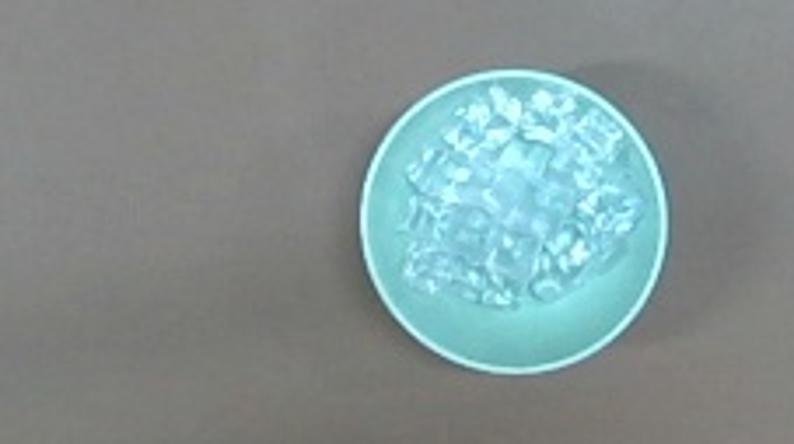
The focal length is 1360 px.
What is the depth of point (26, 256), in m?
0.65
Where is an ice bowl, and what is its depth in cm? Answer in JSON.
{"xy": [522, 225], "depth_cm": 61.9}
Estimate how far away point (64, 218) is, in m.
0.65
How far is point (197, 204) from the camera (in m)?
0.65
